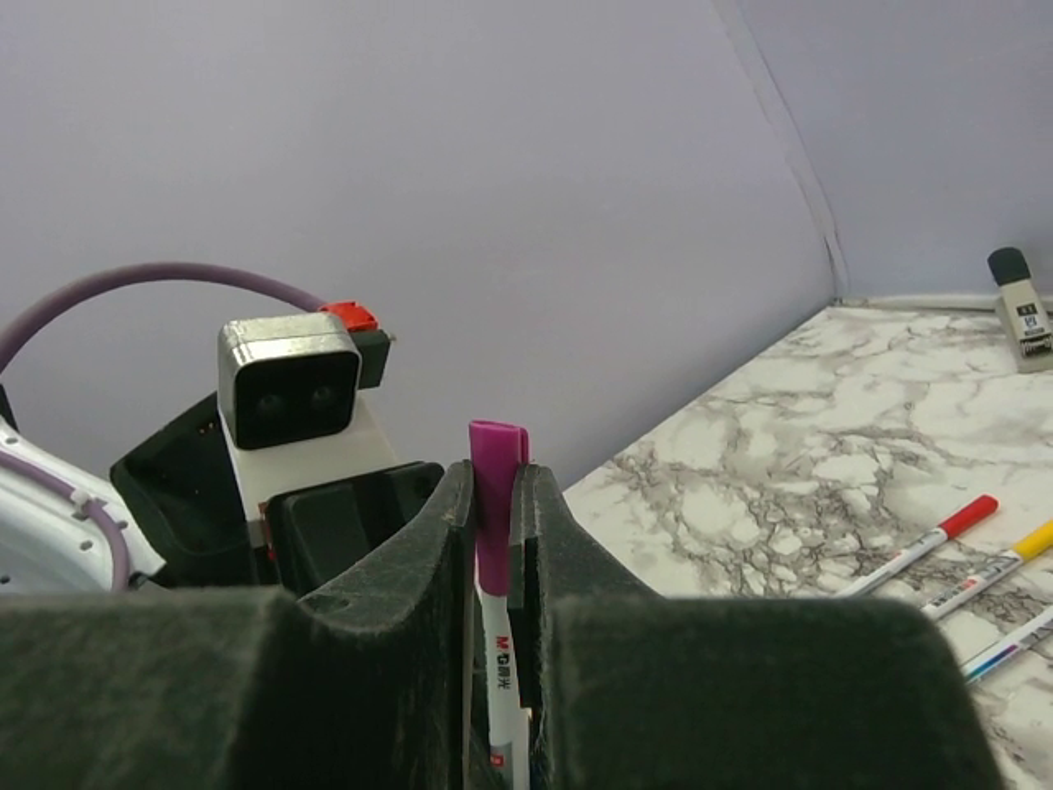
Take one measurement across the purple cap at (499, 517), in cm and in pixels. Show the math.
Actual size ≈ 3.8 cm
Edges: (499, 423), (499, 594)
Apparent size = 594 − 423 = 171 px
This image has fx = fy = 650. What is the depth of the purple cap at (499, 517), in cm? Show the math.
Distance = focal length × actual size / apparent size = 650 × 3.8 / 171 = 14.4 cm
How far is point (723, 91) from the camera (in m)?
0.768
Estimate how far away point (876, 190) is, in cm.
73.7
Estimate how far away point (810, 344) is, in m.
0.775
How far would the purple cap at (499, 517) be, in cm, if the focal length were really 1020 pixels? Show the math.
Distance = focal length × actual size / apparent size = 1020 × 3.8 / 171 = 22.7 cm
